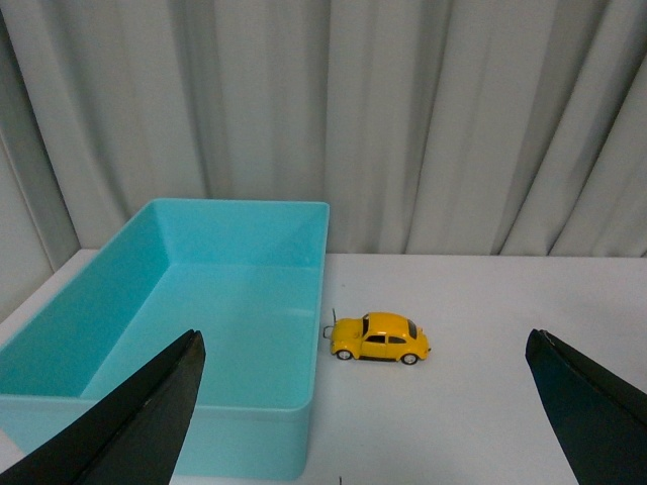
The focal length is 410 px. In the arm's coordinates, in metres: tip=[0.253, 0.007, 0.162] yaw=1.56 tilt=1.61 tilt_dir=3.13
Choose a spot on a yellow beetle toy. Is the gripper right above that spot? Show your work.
Yellow beetle toy: at (384, 337)
Spot straight below the gripper: below the picture
Offset right in the picture ≈ 0.060 m
Offset up in the picture ≈ 0.248 m
Picture right, in the arm's axes = (cos(yaw), sin(yaw)) = (cos(1.56), sin(1.56)) = (0.011, 1.000)
Picture up, in the arm's axes = (-sin(yaw), cos(yaw)) = (-1.000, 0.011)
Move = offset right · picture right + offset up · picture up = 0.060 · (0.011, 1.000) + 0.248 · (-1.000, 0.011) = (-0.247, 0.063) m
Target = tip + move = (0.253, 0.007) + (-0.247, 0.063) = (0.006, 0.070) m
Length of the move = √((-0.247)² + 0.063²) = 0.255 m
Lined up (within 0.02 m)? 0.255 ≥ 0.02, so no
